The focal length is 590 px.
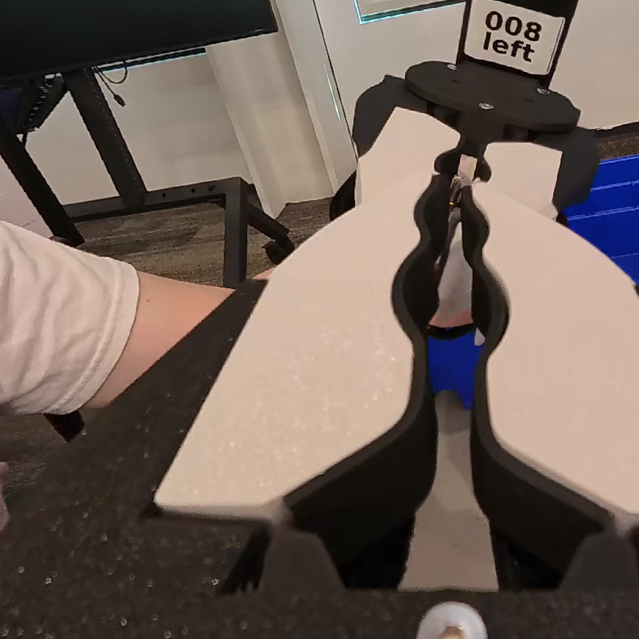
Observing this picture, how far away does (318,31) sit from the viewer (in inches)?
104.40

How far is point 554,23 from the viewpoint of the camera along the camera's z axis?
0.210 metres

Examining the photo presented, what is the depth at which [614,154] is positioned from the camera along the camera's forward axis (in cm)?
240.6

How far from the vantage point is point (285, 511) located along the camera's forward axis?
0.068m

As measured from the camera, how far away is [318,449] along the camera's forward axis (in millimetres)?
73

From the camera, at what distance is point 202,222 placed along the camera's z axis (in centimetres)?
309.8

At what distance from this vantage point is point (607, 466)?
0.211 ft

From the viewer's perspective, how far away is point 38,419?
2072 mm

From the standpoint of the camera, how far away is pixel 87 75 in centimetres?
180.5
